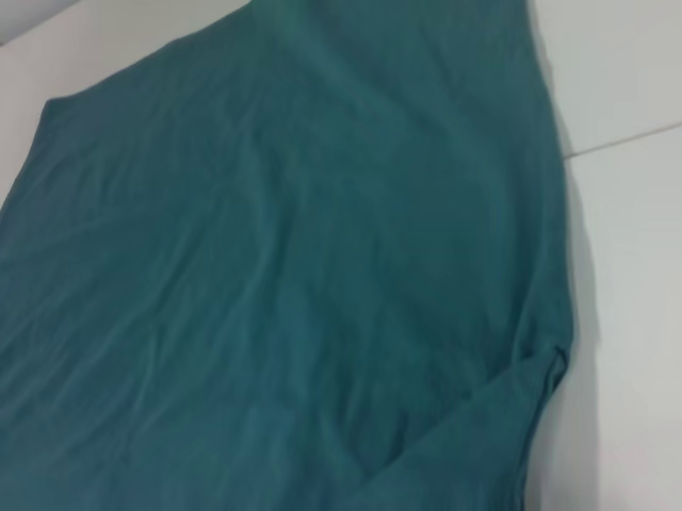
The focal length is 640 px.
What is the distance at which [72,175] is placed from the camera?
0.603m

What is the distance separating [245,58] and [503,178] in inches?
12.64

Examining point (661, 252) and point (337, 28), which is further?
point (337, 28)

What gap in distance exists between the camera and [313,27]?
533 millimetres

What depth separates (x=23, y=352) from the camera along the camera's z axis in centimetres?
46.0

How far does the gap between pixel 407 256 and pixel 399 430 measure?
0.096m

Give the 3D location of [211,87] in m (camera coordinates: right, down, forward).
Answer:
(-0.119, -0.151, 0.572)

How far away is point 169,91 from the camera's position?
61.0cm

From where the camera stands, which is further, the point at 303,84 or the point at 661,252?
the point at 303,84

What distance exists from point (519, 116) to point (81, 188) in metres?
0.398

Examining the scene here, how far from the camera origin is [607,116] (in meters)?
0.328

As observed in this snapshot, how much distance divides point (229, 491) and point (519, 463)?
136mm

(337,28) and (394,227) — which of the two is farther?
(337,28)

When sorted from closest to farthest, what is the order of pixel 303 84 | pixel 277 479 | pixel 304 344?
1. pixel 277 479
2. pixel 304 344
3. pixel 303 84

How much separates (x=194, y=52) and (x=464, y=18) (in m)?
0.304

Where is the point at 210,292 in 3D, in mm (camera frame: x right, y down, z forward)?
(-85, 21, 400)

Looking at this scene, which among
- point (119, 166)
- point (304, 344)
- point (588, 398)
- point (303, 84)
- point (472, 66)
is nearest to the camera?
point (588, 398)

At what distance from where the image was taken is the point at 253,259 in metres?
0.400

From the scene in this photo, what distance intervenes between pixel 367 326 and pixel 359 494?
0.083 m

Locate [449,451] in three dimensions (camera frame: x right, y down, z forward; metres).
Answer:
(0.040, 0.077, 0.257)

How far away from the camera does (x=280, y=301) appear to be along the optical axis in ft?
1.190

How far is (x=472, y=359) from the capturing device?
0.279 m

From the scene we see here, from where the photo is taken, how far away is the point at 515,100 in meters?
0.368
